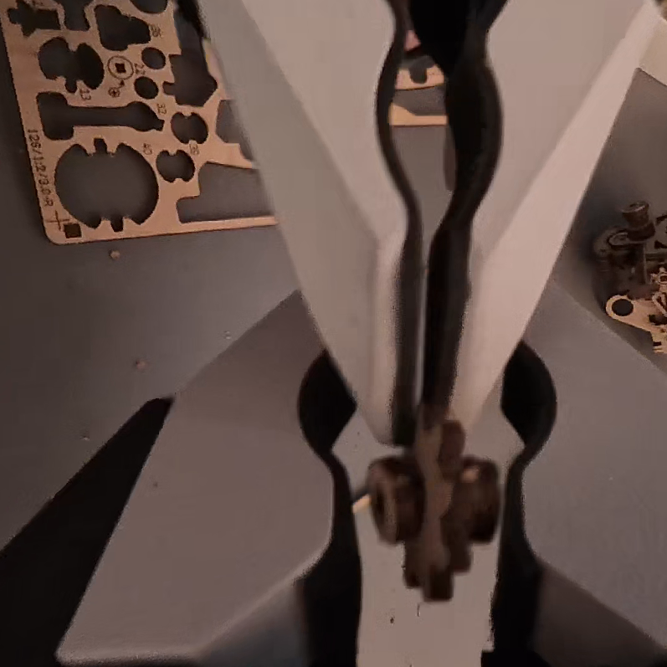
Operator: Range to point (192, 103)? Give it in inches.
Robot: 9.8 in, roughly.
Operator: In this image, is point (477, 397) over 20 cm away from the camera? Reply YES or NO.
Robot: NO
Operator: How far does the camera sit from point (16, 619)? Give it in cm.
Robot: 7.3 cm from the camera.
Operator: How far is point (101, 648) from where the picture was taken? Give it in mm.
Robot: 69 mm from the camera.
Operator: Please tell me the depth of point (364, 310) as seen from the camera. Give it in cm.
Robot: That's 8.0 cm.
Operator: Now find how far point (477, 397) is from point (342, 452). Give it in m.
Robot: It comes to 0.169 m.
